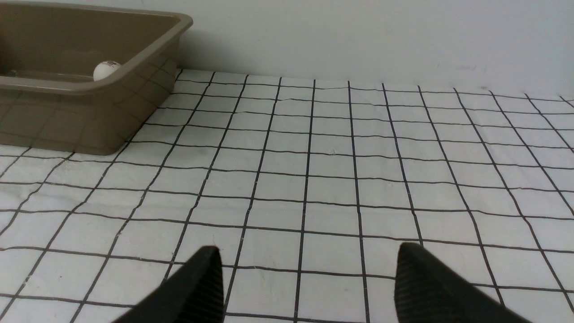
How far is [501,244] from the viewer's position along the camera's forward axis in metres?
0.331

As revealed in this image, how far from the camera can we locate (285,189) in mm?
380

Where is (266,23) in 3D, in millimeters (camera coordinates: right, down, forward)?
(-40, -196, 550)

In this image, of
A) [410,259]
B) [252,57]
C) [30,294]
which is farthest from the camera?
[252,57]

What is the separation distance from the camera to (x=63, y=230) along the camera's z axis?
33.1cm

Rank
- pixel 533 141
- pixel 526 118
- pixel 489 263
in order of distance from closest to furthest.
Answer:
pixel 489 263 < pixel 533 141 < pixel 526 118

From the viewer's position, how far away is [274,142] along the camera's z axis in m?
0.447

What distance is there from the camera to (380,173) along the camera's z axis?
40.5cm

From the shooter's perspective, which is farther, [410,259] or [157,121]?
[157,121]

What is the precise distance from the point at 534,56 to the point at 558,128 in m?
0.110

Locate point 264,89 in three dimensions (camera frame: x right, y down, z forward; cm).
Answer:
(-4.2, -10.9, 55.6)

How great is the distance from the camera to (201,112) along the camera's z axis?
500 millimetres

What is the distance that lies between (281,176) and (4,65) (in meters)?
0.447

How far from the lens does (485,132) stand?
1.560 feet

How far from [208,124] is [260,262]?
0.723 feet

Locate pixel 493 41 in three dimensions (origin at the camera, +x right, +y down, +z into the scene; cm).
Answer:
(25.6, -16.6, 53.0)

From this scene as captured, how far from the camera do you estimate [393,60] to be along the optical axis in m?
0.560

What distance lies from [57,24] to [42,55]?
0.055m

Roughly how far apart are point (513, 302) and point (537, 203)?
0.126 meters

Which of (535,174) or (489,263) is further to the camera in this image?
(535,174)

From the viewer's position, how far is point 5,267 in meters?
0.301

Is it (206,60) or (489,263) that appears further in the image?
(206,60)

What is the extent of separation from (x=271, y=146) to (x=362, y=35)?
21.9cm
